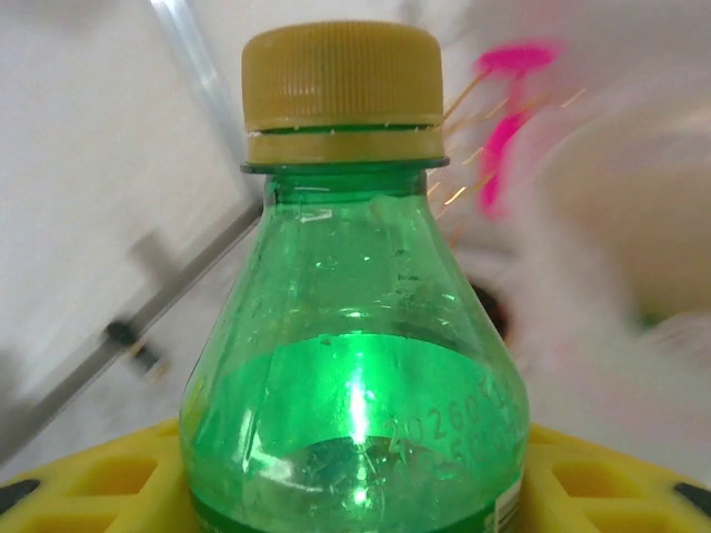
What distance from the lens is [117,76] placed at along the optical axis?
0.649 metres

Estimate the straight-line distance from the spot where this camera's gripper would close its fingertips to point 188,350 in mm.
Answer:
629

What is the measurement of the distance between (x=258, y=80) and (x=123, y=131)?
0.723m

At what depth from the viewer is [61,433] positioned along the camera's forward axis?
60.2 centimetres

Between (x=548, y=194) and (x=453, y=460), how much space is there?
0.918ft

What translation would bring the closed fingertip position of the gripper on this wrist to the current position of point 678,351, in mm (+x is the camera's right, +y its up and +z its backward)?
(137, 1, -92)

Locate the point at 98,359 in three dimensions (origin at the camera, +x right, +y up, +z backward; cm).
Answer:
(-42.1, -14.6, -71.1)

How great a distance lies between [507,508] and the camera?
66 millimetres

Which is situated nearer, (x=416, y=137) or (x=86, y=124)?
(x=416, y=137)

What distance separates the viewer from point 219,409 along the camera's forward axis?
66 millimetres

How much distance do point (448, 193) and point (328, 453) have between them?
61.8 cm

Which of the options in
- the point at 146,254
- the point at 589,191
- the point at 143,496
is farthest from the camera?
the point at 146,254

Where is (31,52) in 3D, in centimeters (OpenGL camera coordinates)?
(-41.5, 27.9, -55.6)

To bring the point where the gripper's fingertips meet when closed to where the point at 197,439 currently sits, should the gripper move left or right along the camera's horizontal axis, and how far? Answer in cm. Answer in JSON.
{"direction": "left", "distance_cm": 2.5}

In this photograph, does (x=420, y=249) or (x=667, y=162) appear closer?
(x=420, y=249)

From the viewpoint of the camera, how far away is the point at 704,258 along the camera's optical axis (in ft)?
1.268

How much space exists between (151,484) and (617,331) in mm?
200

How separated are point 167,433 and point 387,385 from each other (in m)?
0.045

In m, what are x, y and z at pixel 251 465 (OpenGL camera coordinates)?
(-0.014, -0.027, -0.060)

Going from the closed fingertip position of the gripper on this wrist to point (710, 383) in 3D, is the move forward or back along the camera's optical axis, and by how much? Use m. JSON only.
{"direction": "forward", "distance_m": 0.080}

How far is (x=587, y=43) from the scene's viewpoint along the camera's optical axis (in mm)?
420

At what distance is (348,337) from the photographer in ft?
0.214

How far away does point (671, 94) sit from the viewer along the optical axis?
0.314 metres

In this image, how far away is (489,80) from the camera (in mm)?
497

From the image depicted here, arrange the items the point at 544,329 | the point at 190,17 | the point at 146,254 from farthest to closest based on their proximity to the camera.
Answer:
the point at 146,254
the point at 190,17
the point at 544,329

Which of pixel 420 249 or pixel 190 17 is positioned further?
pixel 190 17

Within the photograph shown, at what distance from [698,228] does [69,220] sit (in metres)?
0.768
